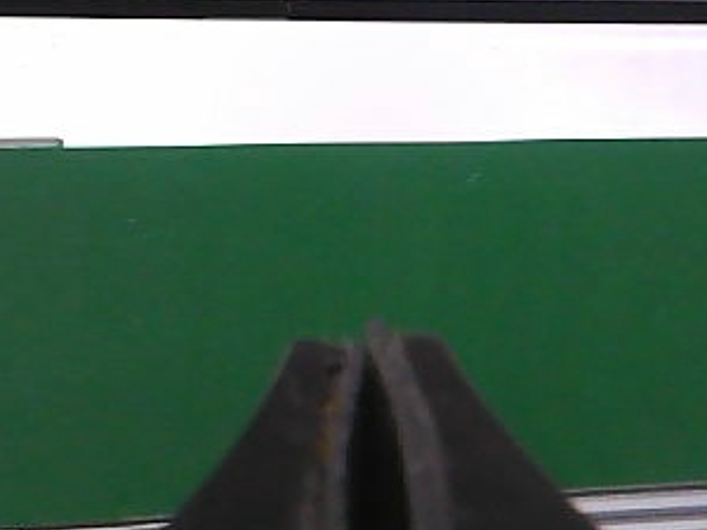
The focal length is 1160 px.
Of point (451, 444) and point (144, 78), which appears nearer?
point (451, 444)

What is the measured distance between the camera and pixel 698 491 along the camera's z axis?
33.7 cm

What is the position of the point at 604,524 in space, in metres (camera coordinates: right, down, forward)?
(0.071, 0.073, 0.338)

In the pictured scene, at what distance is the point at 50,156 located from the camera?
0.405m

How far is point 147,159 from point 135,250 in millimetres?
45

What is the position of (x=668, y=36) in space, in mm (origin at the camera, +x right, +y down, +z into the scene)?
(170, -123, 619)

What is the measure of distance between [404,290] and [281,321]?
42mm

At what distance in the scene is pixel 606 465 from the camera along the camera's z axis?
13.22 inches

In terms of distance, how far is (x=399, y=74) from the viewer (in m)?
0.575

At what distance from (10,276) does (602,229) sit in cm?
19.8

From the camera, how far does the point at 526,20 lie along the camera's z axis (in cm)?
63.2

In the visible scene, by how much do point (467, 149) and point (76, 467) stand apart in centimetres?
18.6

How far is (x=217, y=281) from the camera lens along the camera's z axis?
372 millimetres

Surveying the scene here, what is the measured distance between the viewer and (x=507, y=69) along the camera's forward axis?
58.7cm

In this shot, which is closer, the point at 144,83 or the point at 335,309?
the point at 335,309

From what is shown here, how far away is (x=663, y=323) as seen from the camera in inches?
14.79

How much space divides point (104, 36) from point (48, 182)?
0.197 metres

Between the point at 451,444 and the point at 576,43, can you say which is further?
the point at 576,43

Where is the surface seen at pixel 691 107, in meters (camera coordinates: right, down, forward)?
(0.169, -0.079, 0.577)

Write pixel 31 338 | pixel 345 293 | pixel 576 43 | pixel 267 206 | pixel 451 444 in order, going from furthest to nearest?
1. pixel 576 43
2. pixel 267 206
3. pixel 345 293
4. pixel 31 338
5. pixel 451 444

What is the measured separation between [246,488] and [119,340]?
276mm

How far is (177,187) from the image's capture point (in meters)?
0.400

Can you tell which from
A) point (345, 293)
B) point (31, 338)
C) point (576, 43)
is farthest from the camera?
point (576, 43)
